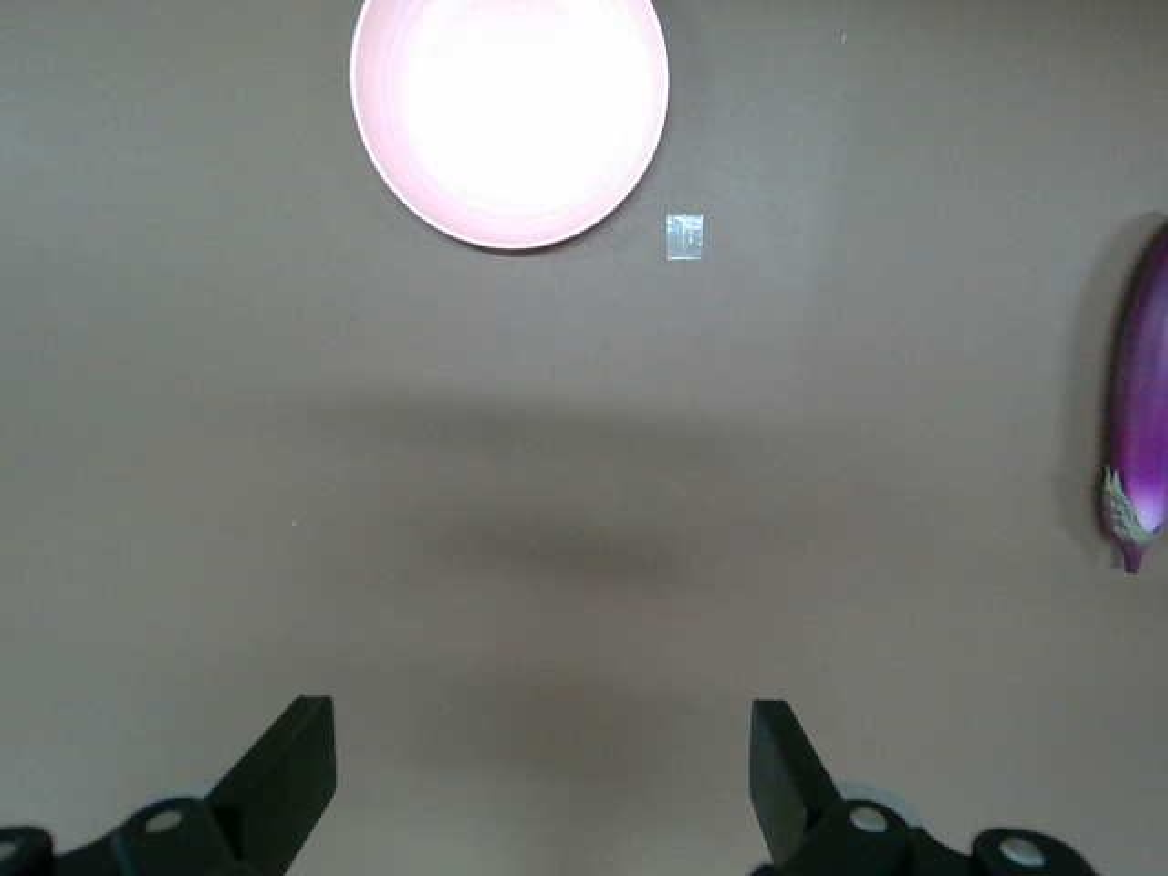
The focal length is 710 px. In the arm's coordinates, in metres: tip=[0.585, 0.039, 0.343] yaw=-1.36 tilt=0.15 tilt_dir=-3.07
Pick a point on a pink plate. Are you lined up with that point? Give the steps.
Pink plate: at (510, 112)
Where the gripper would land: (585, 418)
Error right in the picture ~ -0.046 m
Error up in the picture ~ 0.203 m
Picture right, in the arm's axes = (cos(yaw), sin(yaw)) = (cos(-1.36), sin(-1.36)) = (0.209, -0.978)
Picture up, in the arm's axes = (-sin(yaw), cos(yaw)) = (0.978, 0.209)
Move = error right * picture right + error up * picture up = -0.046 * (0.209, -0.978) + 0.203 * (0.978, 0.209) = (0.189, 0.087) m
New position = tip + move = (0.585, 0.039) + (0.189, 0.087) = (0.774, 0.126) m
Distance to move = sqrt(0.189**2 + 0.087**2) = 0.208 m
Lined up (within 0.02 m)? 0.208 >= 0.02, so no
